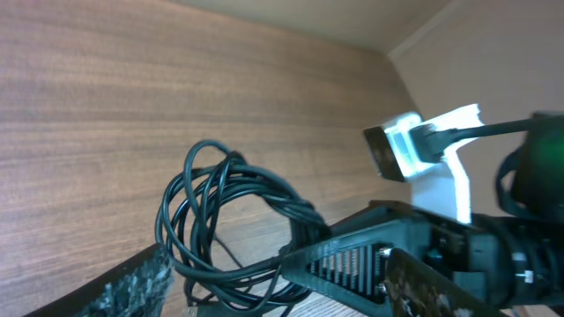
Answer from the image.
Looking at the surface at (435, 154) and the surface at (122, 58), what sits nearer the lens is the surface at (435, 154).
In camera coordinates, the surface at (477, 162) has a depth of 0.709 m.
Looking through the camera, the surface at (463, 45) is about 0.711 m away.
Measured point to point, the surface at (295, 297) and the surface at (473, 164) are 0.720 m apart.
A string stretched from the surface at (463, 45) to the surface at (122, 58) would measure 0.761 m.
